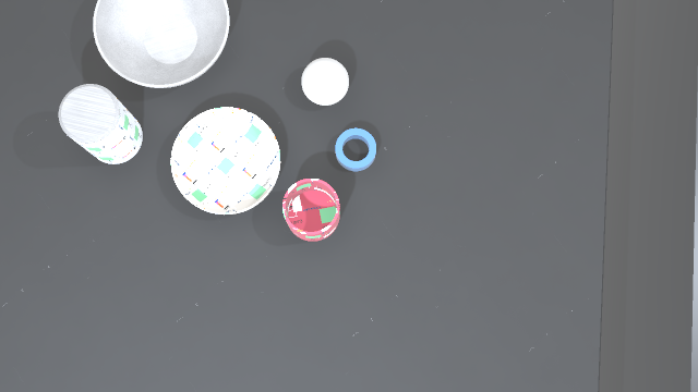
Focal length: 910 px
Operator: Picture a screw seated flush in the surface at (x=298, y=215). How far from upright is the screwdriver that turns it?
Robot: Approx. 0°.
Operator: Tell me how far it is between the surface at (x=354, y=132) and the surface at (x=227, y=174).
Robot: Approx. 160 mm.
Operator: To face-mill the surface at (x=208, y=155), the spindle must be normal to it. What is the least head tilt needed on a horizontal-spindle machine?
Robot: Approx. 90°.
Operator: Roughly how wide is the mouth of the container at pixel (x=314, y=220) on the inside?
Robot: Approx. 58 mm.
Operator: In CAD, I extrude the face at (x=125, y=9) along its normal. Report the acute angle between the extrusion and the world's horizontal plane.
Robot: Approx. 42°.
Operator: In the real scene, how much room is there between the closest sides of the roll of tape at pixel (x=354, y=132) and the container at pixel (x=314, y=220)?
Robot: Approx. 36 mm.
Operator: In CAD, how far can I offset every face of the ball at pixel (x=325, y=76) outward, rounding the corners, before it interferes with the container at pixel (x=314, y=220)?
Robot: Approx. 96 mm.
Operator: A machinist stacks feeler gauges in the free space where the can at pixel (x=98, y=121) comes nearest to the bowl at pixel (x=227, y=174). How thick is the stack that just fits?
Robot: Approx. 45 mm.
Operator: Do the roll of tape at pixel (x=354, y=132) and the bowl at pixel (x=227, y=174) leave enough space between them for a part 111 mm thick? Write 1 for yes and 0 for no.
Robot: 0
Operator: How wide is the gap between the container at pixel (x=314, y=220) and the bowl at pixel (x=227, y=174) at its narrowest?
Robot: Approx. 21 mm.
